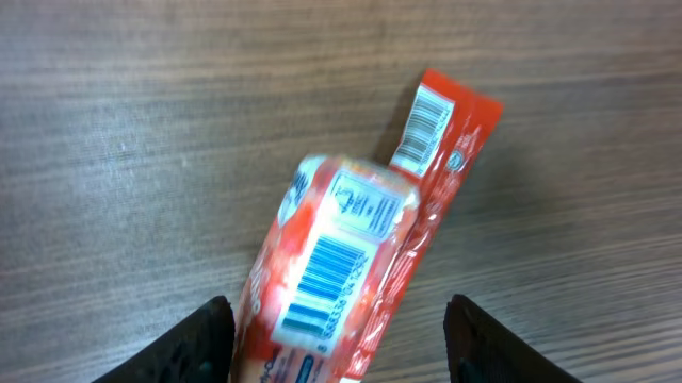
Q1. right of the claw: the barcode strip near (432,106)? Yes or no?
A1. Yes.

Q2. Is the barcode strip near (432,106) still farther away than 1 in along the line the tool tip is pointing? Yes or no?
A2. Yes.

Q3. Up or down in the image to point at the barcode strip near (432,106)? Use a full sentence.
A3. Seen from the hand camera, aiming at the barcode strip near (432,106) calls for a shift up.

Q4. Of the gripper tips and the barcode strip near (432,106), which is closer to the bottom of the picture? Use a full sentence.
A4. The gripper tips are closer to the bottom edge than the barcode strip near (432,106).

